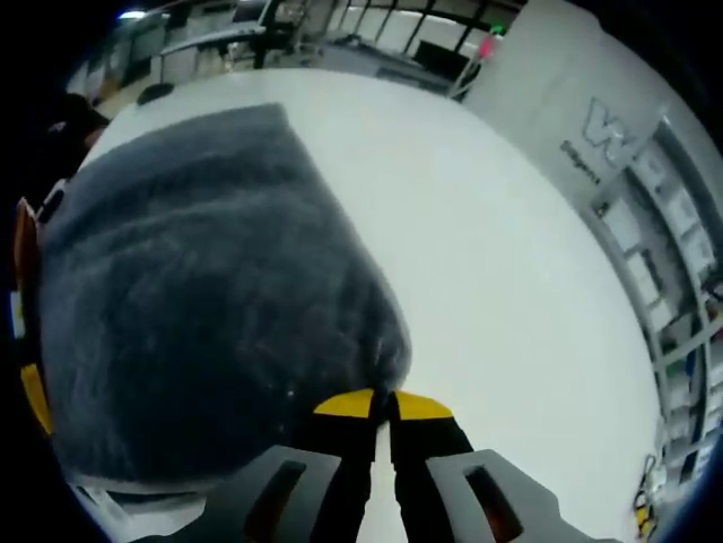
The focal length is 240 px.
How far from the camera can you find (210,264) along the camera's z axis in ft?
0.391

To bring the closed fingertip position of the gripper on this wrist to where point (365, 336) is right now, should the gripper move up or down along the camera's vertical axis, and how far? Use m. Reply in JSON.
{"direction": "up", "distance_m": 0.023}

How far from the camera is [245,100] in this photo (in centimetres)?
26.3

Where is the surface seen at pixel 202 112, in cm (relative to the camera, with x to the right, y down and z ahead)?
(-25.5, -24.5, 21.7)

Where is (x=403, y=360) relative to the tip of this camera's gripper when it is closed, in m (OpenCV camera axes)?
(0.006, -0.007, 0.007)

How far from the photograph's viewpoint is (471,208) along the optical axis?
10.45 inches

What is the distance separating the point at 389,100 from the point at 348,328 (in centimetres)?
54.0

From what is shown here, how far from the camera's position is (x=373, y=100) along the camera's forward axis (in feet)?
1.320

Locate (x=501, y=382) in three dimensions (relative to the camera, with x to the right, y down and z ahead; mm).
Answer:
(96, 80, 152)

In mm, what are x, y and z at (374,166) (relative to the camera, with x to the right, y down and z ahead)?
(-1, -122, 241)

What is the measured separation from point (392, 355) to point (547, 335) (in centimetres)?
18.4

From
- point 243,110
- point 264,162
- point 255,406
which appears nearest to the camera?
point 255,406

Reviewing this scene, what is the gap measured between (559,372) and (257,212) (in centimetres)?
31.2

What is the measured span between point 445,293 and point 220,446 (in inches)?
7.04

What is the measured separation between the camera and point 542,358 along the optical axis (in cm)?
18.1

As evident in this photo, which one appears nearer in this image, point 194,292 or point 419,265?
point 194,292

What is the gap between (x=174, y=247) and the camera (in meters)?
0.114

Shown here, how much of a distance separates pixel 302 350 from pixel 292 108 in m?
0.346

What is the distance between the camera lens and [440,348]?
0.151m

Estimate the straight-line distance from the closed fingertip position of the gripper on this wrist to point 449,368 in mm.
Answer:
42

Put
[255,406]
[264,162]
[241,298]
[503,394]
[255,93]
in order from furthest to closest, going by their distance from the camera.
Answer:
[255,93]
[264,162]
[503,394]
[241,298]
[255,406]

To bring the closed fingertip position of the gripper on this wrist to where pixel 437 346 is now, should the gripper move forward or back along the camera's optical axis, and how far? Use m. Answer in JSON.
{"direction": "forward", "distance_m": 0.024}

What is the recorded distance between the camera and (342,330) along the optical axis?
0.424 feet

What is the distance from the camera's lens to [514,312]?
19.6cm

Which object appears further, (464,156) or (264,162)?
(464,156)

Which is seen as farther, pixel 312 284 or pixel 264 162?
pixel 264 162

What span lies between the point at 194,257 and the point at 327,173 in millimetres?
142
